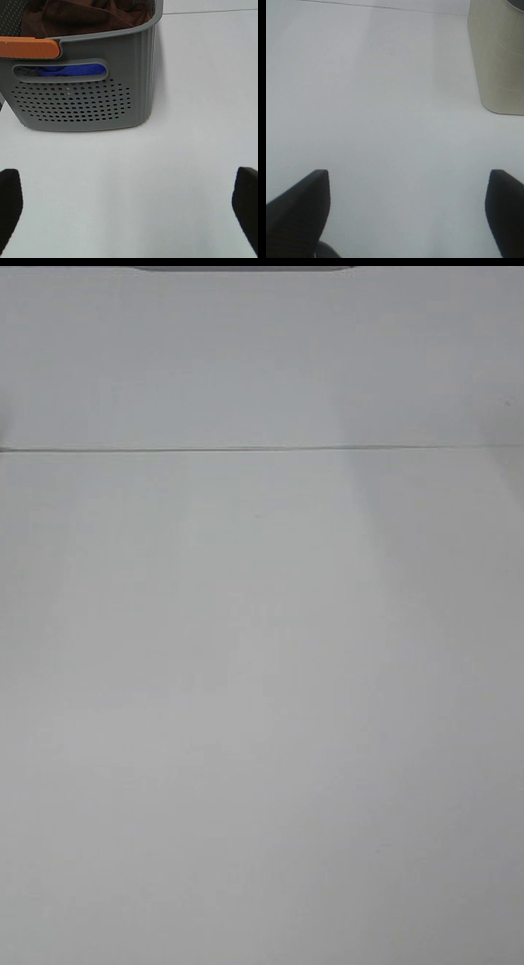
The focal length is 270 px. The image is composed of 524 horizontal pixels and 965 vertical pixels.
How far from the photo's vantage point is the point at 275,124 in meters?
0.444

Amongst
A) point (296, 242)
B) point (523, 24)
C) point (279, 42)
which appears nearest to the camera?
point (296, 242)

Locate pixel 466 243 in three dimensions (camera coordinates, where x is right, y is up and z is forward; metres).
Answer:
(0.087, -0.139, 0.330)

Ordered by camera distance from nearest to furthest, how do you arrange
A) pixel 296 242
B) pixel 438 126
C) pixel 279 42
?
pixel 296 242 → pixel 438 126 → pixel 279 42

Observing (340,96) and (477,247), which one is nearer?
(477,247)

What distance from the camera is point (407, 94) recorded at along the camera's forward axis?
0.486m

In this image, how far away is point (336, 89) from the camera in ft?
1.617

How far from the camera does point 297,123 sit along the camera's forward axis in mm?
445

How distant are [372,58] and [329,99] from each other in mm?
135

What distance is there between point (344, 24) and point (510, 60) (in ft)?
1.326

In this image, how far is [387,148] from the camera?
0.414 meters

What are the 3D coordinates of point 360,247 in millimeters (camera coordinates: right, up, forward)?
(-40, -140, 329)

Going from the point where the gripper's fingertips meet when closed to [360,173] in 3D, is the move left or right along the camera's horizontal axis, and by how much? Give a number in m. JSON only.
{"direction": "left", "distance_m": 0.055}

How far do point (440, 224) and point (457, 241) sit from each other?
0.028 meters

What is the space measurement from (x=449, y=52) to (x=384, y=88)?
0.175m

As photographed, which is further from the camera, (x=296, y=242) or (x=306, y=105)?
(x=306, y=105)

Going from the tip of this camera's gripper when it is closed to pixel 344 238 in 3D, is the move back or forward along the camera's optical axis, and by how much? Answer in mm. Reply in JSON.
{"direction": "forward", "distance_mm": 214}

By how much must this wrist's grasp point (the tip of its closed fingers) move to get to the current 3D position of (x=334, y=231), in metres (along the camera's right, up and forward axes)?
(-0.080, -0.098, 0.219)

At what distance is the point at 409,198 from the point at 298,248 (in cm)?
28.3

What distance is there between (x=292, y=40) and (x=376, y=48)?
18.0 centimetres

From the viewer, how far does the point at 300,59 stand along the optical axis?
0.545 metres

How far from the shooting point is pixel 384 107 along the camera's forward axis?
0.466 metres

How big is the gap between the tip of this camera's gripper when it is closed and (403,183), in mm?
262

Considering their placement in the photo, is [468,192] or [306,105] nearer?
[468,192]

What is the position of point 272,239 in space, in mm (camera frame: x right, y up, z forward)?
(-32, -29, 74)

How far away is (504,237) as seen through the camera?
4.06 inches

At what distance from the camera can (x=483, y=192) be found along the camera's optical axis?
0.370 metres
